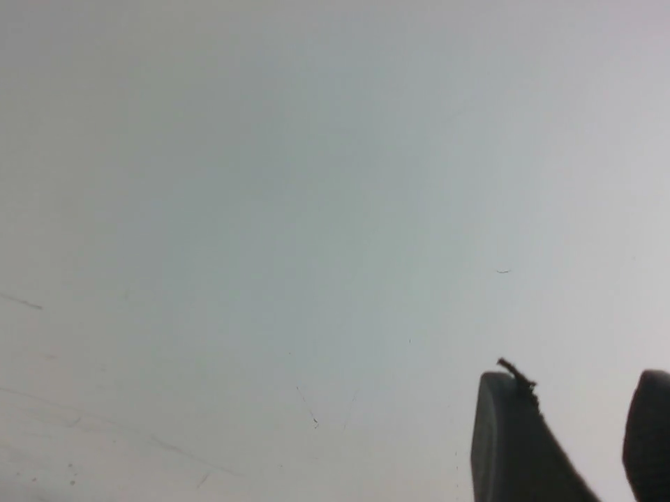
How far away from the viewer does the spot at (469,180) sit? A rough figure will do. Reply in plain English. As far as I can tell, the spot at (469,180) is 0.80 meters from the camera.
Depth ordering question: the spot at (525,353) in front of the spot at (42,413) relative to the camera? Write 1 for yes and 0 for no. 0
Can you tell how far the spot at (181,366) is from the camera? A rough figure will do. Reply in plain English. In this image, the depth of the spot at (181,366) is roughly 0.76 meters.
If I'm looking through this camera, how far away is the spot at (463,58)? A rough figure will do. Reply in plain English. The distance from the camera to the spot at (463,58) is 0.77 meters.
